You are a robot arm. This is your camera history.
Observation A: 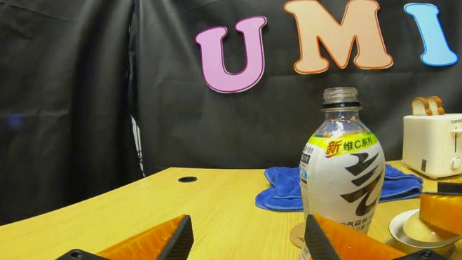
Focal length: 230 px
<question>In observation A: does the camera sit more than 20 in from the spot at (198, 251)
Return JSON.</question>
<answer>{"value": false}</answer>
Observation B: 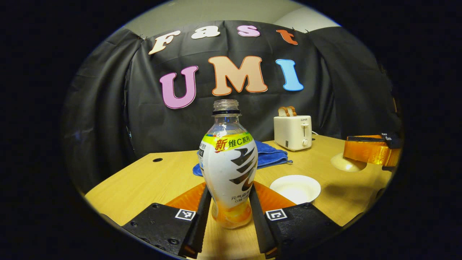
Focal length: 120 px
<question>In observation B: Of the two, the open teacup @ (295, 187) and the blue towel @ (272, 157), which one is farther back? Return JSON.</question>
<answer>{"value": "blue towel"}</answer>
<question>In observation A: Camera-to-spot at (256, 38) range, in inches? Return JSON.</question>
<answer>{"value_in": 28.2}</answer>
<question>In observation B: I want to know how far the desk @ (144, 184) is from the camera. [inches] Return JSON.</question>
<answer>{"value_in": 9.8}</answer>
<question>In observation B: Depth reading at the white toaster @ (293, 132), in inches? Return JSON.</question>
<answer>{"value_in": 17.6}</answer>
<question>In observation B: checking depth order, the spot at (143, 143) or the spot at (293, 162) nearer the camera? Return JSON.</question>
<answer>{"value": "spot at (293, 162)"}</answer>
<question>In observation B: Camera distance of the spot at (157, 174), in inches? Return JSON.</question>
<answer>{"value_in": 13.0}</answer>
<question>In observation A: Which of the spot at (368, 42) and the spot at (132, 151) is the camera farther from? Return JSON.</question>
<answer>{"value": "spot at (132, 151)"}</answer>
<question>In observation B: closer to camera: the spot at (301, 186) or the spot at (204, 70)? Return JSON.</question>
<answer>{"value": "spot at (301, 186)"}</answer>
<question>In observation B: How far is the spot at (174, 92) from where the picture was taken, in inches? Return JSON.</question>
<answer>{"value_in": 24.9}</answer>
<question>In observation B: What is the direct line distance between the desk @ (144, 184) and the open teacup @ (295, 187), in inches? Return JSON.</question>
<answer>{"value_in": 16.1}</answer>
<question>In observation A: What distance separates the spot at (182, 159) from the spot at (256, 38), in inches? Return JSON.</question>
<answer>{"value_in": 22.3}</answer>
